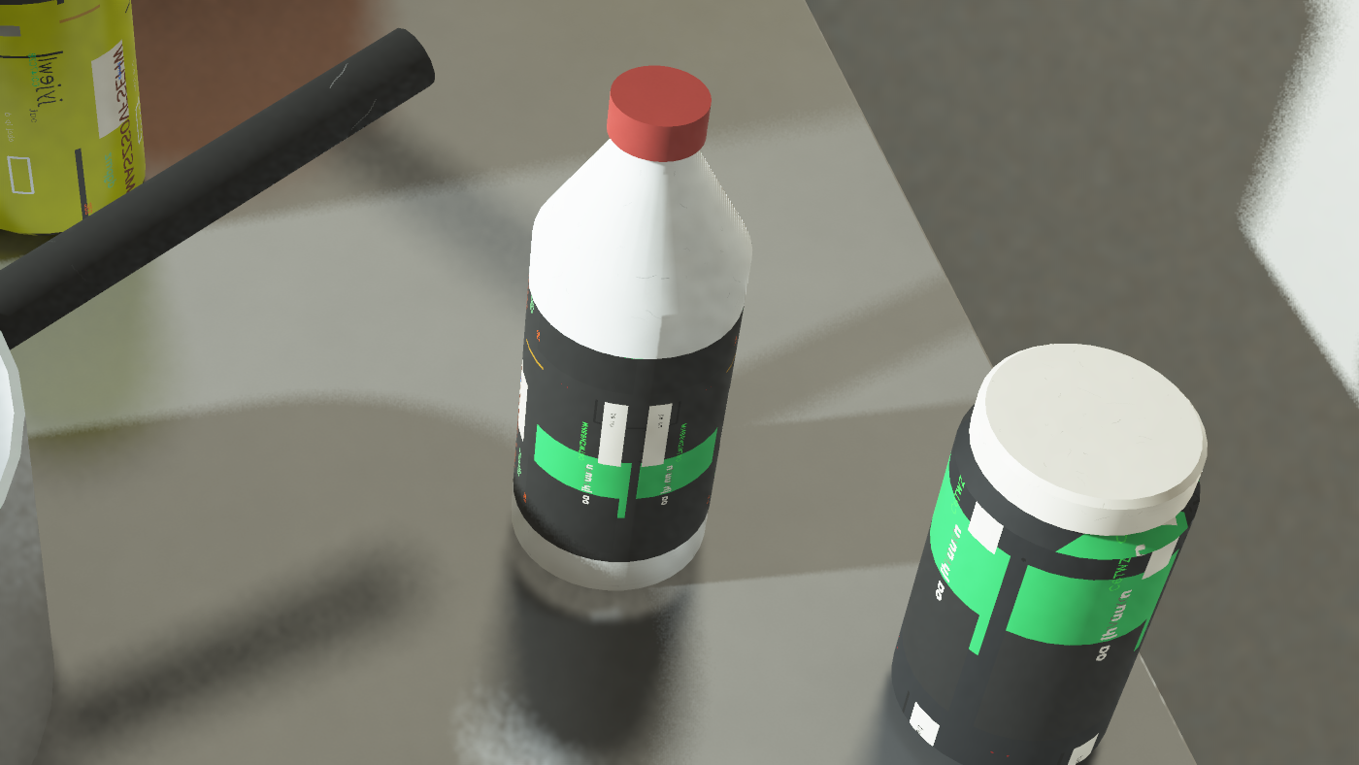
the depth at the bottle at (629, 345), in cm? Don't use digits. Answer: Sixty-four centimetres
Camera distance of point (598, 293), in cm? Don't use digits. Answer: Sixty-three centimetres
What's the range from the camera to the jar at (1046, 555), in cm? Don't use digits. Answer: Sixty centimetres
